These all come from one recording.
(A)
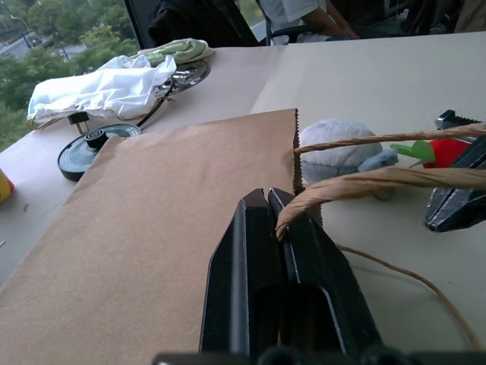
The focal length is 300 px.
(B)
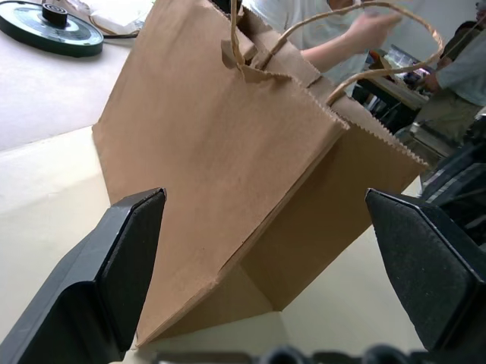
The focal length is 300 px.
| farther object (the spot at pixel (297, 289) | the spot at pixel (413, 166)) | The spot at pixel (297, 289) |
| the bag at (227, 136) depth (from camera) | 14.4 cm |
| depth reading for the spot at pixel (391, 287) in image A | 20.7 cm |
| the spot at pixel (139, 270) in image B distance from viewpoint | 7.8 cm |
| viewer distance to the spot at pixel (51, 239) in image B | 18.6 cm |
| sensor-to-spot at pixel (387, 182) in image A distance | 6.7 cm |
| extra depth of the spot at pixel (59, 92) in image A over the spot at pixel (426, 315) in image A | 34.4 cm |
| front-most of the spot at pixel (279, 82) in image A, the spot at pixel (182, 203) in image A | The spot at pixel (182, 203) in image A |
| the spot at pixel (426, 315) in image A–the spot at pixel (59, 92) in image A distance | 62.4 cm |
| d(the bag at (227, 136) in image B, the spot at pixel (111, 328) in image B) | 9.9 cm |
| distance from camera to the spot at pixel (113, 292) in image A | 12.4 cm |
